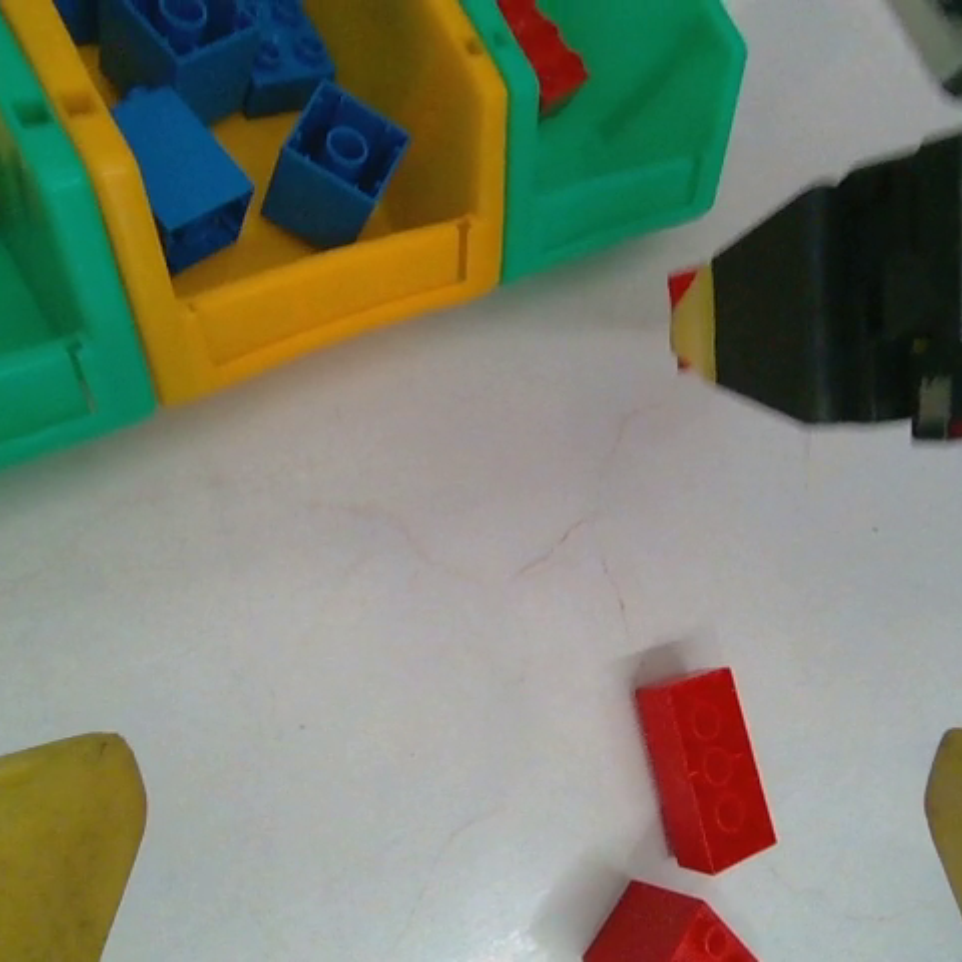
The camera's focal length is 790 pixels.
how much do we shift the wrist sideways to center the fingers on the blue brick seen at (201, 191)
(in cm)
9.4 centimeters left
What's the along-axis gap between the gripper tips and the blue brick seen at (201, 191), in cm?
around 16.9 centimeters
